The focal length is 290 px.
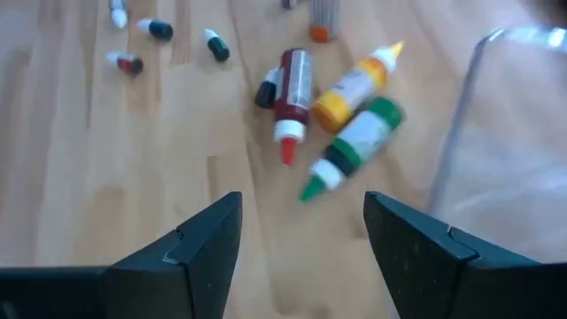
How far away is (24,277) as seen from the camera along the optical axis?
0.111 feet

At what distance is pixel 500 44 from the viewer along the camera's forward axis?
0.297m

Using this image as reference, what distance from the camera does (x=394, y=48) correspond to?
10.98 inches

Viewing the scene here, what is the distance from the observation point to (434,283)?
0.217ft

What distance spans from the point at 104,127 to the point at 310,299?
0.276 m

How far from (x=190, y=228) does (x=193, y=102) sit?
25.4cm

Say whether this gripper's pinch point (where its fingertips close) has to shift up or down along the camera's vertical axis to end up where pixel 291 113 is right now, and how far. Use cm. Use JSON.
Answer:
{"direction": "up", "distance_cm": 5.9}

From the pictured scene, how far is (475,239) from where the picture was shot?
0.222ft

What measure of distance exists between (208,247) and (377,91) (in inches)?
10.50

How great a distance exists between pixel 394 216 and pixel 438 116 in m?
0.234

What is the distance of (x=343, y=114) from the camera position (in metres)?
0.247

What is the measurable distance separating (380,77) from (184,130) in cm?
19.7

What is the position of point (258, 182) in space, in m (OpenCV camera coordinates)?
(-0.022, 0.020, 0.267)

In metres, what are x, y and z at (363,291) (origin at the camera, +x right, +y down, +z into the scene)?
(0.064, 0.104, 0.227)

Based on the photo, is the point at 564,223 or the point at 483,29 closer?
the point at 564,223

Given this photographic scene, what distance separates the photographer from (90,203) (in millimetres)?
277

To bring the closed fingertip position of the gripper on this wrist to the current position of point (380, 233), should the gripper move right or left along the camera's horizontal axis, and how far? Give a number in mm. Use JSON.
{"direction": "right", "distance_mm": 21}

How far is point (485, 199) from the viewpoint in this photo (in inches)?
9.62

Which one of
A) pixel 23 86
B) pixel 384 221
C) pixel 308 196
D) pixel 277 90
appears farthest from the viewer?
pixel 23 86

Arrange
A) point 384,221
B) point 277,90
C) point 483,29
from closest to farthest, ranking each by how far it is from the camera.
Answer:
point 384,221, point 277,90, point 483,29

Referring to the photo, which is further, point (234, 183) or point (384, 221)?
point (234, 183)

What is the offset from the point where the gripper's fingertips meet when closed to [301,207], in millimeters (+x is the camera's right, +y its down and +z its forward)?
(7, 23, 146)

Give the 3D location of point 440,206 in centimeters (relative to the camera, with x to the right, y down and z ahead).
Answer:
(13.6, 4.0, 24.6)

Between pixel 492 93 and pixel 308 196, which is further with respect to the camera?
pixel 492 93

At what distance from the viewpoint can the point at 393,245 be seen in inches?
3.31

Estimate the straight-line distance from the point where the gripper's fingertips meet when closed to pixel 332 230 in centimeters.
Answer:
14.7

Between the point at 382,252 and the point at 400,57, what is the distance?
271 millimetres
